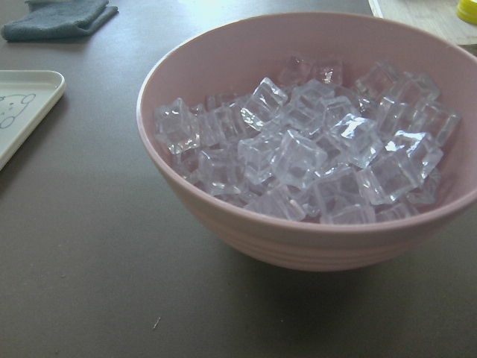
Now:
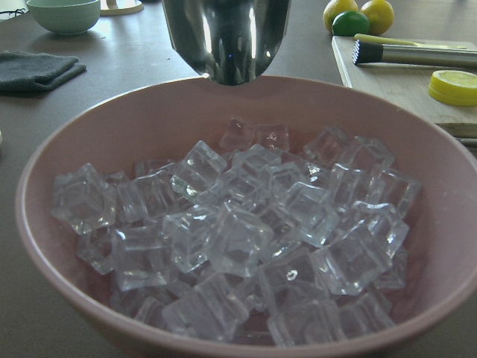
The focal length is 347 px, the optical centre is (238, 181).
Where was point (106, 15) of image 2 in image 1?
out of view
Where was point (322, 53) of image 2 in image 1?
out of view
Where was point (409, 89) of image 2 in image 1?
[438, 11]
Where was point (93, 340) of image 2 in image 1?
[188, 235]
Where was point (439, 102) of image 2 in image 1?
[467, 23]
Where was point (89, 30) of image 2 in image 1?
out of view
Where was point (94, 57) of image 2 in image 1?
out of view
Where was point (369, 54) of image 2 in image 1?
out of view
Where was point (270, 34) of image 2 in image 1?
out of view
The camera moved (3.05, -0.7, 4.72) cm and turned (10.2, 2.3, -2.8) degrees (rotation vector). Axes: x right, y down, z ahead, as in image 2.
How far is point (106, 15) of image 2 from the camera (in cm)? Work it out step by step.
Match in image 1: out of view, so can't triangulate
Depth ≈ 80.9 cm
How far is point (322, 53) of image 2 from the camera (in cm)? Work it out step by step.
Match in image 1: out of view, so can't triangulate
Depth ≈ 59.5 cm
